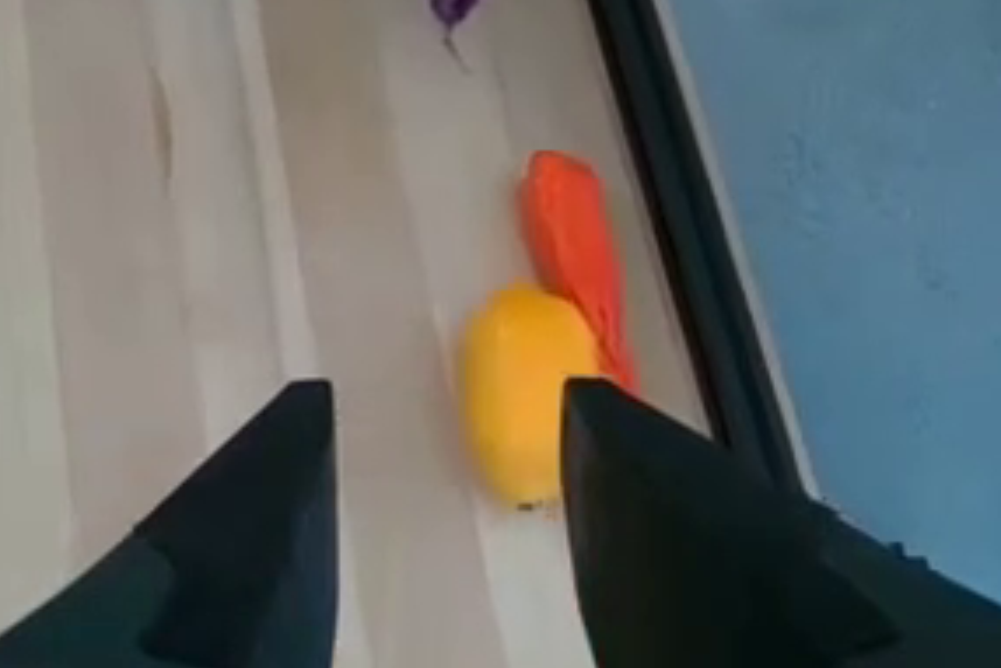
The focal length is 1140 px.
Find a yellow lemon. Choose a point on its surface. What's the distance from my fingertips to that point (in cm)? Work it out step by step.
Where the fingertips would meet: at (452, 437), depth ≈ 10.9 cm
Yellow lemon: at (530, 340), depth ≈ 39.7 cm
Forward = object depth − fingertip depth = 39.7 − 10.9 = 28.8 cm
Right of the fingertips ≈ 5.5 cm
Down from the fingertips ≈ 1.5 cm
Distance = √(forward² + right² + down²) = √(28.8² + 5.5² + 1.5²) = 29.4 cm
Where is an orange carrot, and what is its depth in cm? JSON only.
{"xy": [561, 194], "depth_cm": 43.1}
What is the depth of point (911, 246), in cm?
145.2
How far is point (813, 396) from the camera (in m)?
1.35
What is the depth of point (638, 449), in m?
0.09
